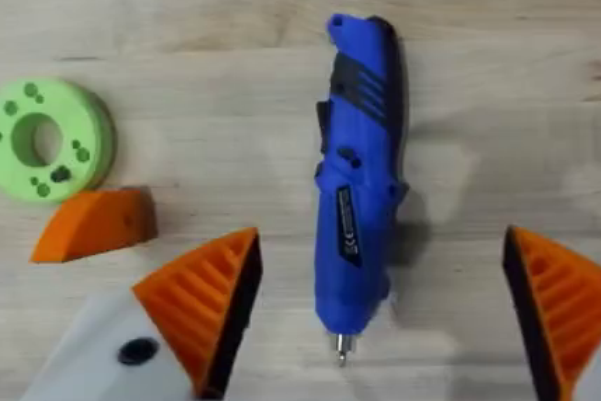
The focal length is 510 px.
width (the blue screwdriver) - 5.6 cm
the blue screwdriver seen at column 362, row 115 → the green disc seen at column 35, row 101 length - 22.9 cm
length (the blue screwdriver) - 19.6 cm
